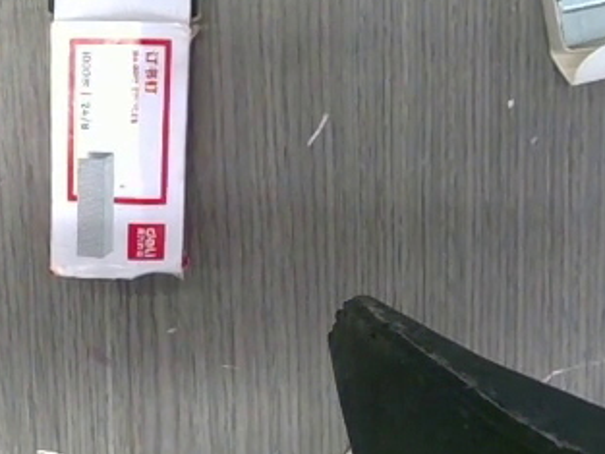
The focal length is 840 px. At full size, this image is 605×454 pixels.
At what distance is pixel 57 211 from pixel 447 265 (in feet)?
0.357

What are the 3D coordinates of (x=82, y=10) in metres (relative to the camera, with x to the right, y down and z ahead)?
(-0.056, -0.056, 0.208)

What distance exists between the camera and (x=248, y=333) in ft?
0.802

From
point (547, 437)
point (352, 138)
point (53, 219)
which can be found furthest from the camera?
point (352, 138)

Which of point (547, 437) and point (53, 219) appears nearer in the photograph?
point (547, 437)

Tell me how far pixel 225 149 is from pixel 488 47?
74mm

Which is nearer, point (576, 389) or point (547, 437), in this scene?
point (547, 437)

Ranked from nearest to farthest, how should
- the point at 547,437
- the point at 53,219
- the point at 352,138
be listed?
the point at 547,437, the point at 53,219, the point at 352,138

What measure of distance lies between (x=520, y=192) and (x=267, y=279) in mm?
72

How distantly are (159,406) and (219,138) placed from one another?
8.1 centimetres

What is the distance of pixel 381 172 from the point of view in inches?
9.47

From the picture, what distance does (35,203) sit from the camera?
0.231m

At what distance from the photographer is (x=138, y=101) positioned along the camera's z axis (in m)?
0.212

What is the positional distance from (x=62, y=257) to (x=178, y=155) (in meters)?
0.042

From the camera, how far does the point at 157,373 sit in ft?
0.799

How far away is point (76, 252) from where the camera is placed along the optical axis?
217 millimetres

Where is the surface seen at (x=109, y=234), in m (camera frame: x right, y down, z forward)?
(-0.051, 0.002, 0.217)

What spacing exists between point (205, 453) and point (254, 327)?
41 mm

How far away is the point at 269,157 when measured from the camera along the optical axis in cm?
23.6

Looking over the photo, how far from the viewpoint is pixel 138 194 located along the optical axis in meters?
0.216

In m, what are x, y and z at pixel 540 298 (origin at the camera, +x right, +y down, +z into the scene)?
(0.063, 0.020, 0.252)

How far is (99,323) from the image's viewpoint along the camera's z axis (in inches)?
9.41
